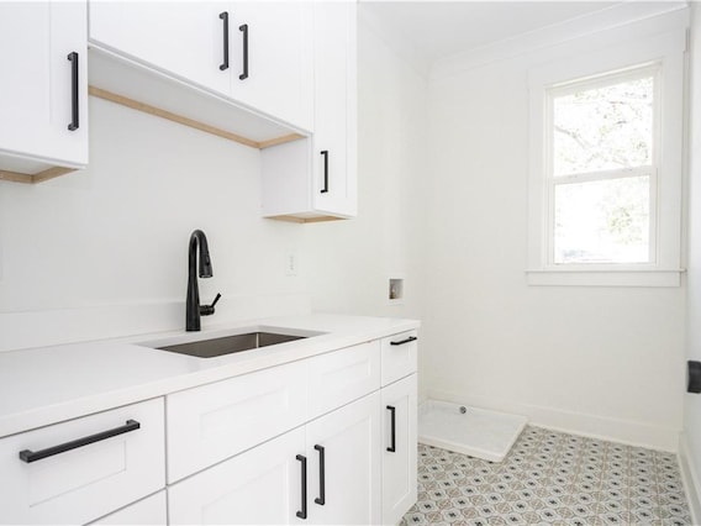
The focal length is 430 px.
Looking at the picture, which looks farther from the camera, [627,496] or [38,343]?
[627,496]

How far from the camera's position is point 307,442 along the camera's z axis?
1.26 metres

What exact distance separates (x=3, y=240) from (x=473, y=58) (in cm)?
311

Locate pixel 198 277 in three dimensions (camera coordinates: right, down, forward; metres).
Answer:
(-0.55, 0.05, 1.57)

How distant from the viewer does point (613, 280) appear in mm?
2726

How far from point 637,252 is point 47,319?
3.07m

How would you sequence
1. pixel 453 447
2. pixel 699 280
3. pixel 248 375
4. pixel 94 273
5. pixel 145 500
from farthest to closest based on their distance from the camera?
pixel 453 447, pixel 699 280, pixel 94 273, pixel 248 375, pixel 145 500

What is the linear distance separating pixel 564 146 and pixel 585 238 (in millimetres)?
658

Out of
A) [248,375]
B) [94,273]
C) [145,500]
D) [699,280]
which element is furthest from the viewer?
[699,280]

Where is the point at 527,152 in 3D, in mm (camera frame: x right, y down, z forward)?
(1244, -775, 2997)

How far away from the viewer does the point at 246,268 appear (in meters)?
1.85

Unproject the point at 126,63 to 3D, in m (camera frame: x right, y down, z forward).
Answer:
(-0.58, -0.52, 1.12)

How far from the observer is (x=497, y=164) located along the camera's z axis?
3118 mm

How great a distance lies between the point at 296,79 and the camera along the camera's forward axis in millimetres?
1616

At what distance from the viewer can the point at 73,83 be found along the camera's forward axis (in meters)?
0.96

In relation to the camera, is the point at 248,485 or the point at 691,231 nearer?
the point at 248,485

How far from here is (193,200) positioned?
1.64 metres

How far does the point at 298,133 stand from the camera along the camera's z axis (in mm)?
1714

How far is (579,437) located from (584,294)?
933 millimetres

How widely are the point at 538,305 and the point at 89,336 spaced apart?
8.85 feet

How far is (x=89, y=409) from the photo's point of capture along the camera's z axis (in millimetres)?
752

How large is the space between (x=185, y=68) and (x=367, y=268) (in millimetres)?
1657

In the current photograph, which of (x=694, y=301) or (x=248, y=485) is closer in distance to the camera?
(x=248, y=485)
